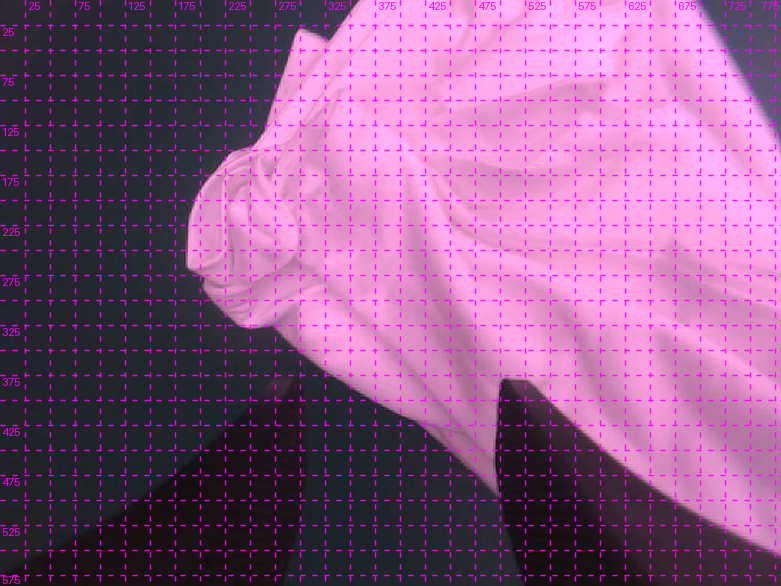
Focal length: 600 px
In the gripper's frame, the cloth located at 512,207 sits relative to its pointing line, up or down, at 1.7 cm up.
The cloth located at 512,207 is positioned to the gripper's right.
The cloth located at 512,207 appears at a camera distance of 21.1 cm.
